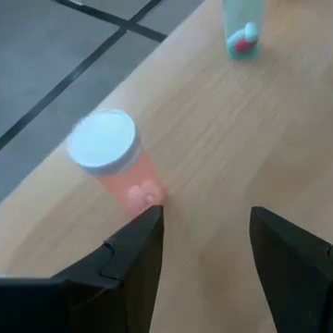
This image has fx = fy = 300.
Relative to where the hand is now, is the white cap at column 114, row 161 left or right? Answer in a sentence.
Relative to my fingers, the white cap at column 114, row 161 is on my left.
